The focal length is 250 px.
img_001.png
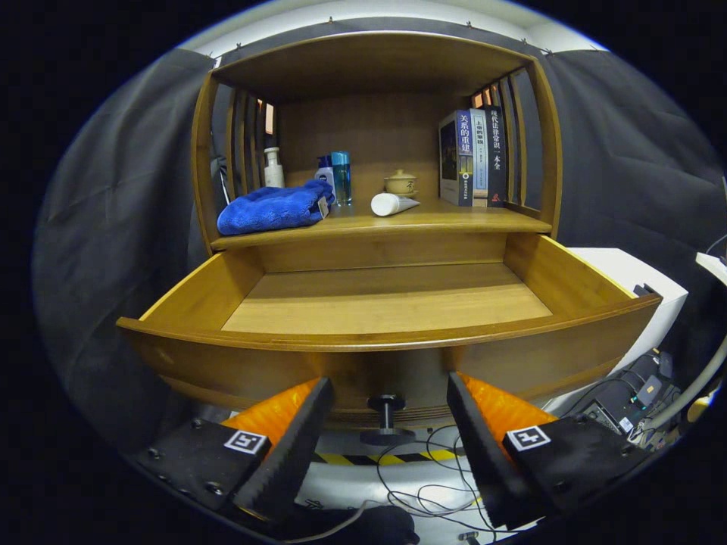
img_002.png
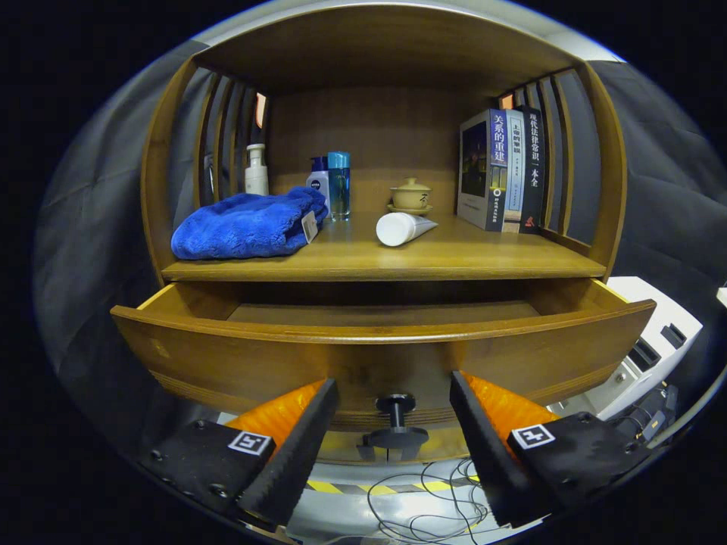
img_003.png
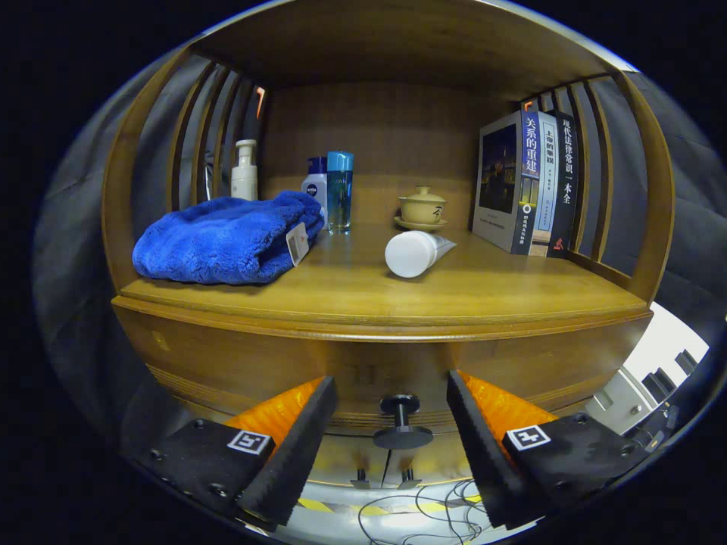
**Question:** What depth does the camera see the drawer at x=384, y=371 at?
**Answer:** Approx. 13.3 centimetres.

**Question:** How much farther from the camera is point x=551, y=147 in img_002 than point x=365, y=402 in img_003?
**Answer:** 12.0 centimetres.

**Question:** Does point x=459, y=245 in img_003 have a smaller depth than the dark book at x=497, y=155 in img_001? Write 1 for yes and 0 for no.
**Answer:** 1

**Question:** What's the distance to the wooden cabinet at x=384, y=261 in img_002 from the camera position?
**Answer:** Approx. 22.7 centimetres.

